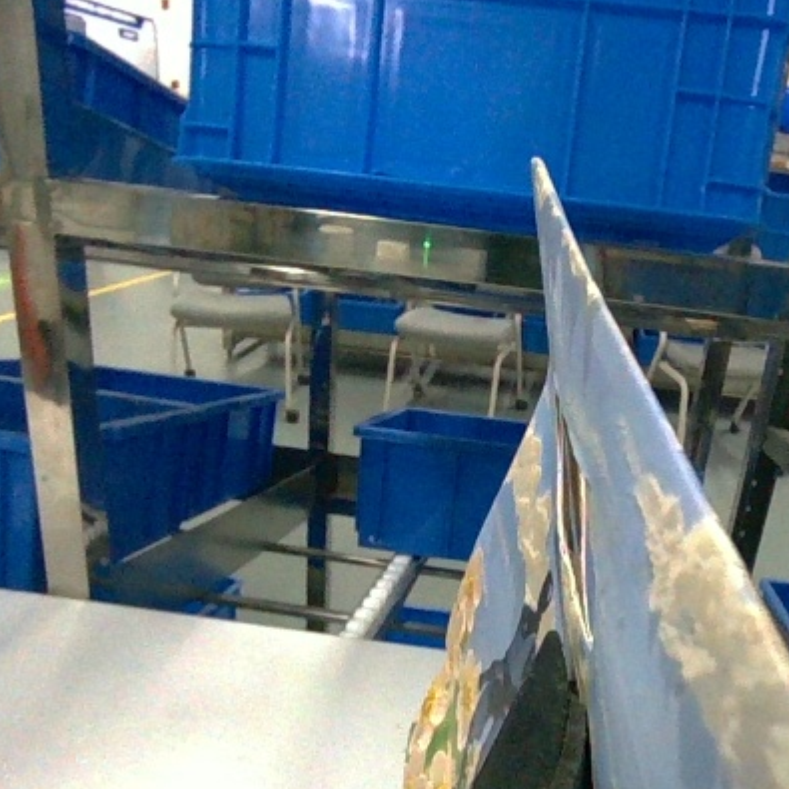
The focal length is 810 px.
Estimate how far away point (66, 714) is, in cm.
56.8
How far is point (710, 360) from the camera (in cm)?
129.2
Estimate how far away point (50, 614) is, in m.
0.667
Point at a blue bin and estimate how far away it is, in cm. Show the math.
Position in the image: (400, 96)
Endpoints: (188, 113), (774, 113)
Span in the image = 774 - 188 = 586 px
Real span ~ 39.5 cm
Distance from the camera = focal length * real span / span in the image = 810 * 39.5 / 586 = 54.6 cm
